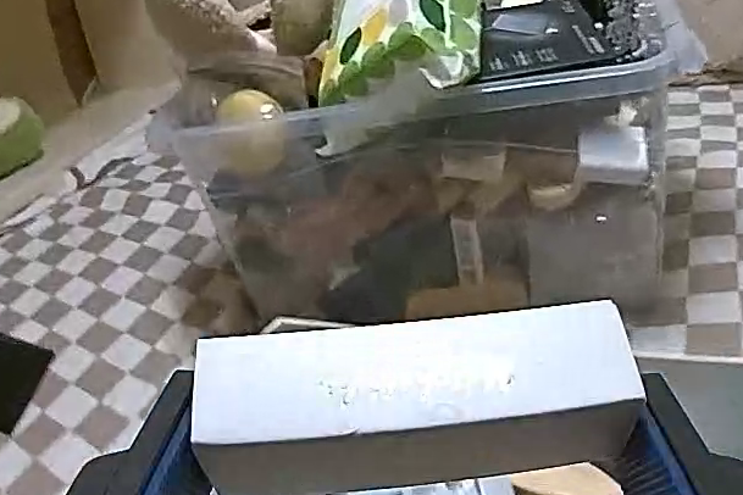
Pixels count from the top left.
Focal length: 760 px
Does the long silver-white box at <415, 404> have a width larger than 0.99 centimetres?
yes
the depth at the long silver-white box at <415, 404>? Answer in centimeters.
around 9.8 centimetres
